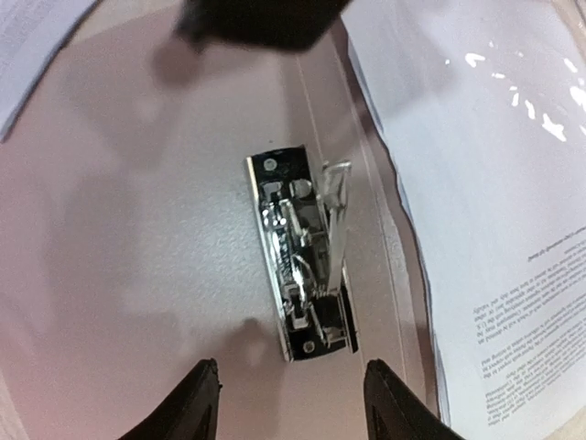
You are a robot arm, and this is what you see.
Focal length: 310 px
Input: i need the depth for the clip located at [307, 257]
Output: In camera coordinates, the clip located at [307, 257] has a depth of 134 mm.
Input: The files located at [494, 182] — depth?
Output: Seen from the camera, the files located at [494, 182] lies at a depth of 138 mm.
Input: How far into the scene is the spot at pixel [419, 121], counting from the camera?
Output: The estimated depth of the spot at pixel [419, 121] from the camera is 139 mm.
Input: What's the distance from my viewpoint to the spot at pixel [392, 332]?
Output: The spot at pixel [392, 332] has a depth from the camera of 135 mm.
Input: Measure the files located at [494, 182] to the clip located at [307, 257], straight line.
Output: The Euclidean distance from the files located at [494, 182] to the clip located at [307, 257] measures 105 mm.
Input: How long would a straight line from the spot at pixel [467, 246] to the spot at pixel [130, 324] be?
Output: The distance separating the spot at pixel [467, 246] and the spot at pixel [130, 324] is roughly 170 mm.
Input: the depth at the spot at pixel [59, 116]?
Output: From where the picture was taken, the spot at pixel [59, 116] is about 139 mm away.
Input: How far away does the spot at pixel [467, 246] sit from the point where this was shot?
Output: The range from the camera to the spot at pixel [467, 246] is 135 mm.
